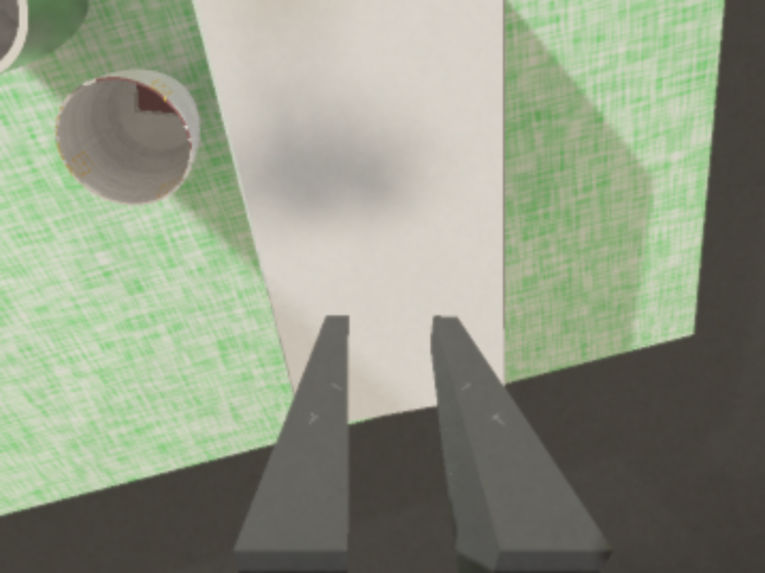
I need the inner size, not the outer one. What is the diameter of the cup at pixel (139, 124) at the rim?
about 4.8 centimetres

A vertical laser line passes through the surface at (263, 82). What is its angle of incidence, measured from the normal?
about 0°

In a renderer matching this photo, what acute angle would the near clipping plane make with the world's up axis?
about 58°

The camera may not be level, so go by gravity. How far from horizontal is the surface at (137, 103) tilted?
about 0°

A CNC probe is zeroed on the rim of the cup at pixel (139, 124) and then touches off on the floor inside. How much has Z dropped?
about 5.5 centimetres

